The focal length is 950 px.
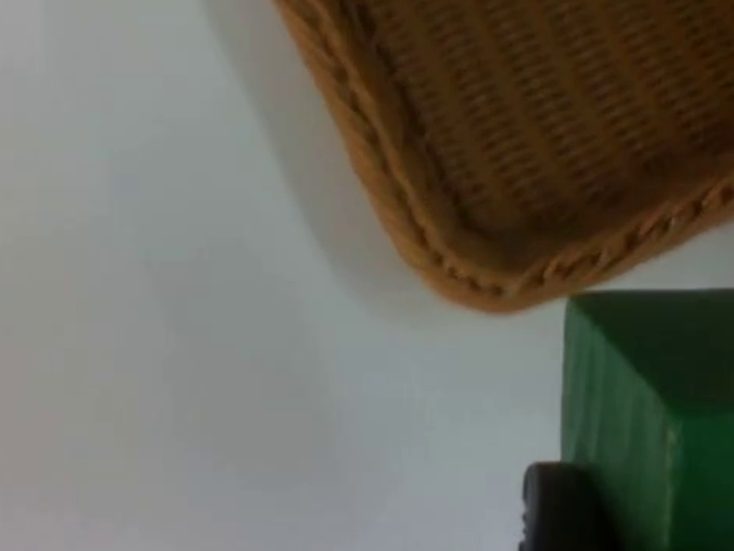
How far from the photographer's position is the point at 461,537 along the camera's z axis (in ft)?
1.12

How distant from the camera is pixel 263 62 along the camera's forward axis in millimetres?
390

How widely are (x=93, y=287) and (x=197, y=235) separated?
43 mm

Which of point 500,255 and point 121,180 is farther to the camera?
point 121,180

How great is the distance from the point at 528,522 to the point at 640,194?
27.1 cm

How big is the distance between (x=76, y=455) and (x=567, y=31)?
24.8cm

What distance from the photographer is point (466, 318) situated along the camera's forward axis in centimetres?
36.2

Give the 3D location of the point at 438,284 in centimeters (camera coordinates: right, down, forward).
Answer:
(2.3, 0.3, 30.1)

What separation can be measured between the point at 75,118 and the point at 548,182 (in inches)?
7.38

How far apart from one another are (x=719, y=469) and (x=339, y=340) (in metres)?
0.28

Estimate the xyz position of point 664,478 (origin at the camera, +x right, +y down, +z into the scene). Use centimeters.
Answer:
(2.6, 1.8, 8.3)

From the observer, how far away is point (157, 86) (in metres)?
0.39

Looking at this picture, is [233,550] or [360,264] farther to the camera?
[360,264]

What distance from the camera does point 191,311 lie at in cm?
36.2

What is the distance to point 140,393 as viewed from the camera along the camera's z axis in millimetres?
354

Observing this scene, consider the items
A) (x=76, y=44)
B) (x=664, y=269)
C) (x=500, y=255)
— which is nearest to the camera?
(x=500, y=255)

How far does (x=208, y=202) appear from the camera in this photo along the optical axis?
14.72 inches

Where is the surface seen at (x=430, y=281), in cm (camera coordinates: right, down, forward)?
(2.0, 0.2, 30.2)

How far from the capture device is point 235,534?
34.1 centimetres

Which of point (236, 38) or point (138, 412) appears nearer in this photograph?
point (138, 412)

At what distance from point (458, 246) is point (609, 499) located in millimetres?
213

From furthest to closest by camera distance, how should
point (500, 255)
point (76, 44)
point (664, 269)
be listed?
point (76, 44) > point (664, 269) > point (500, 255)

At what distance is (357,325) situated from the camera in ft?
1.19
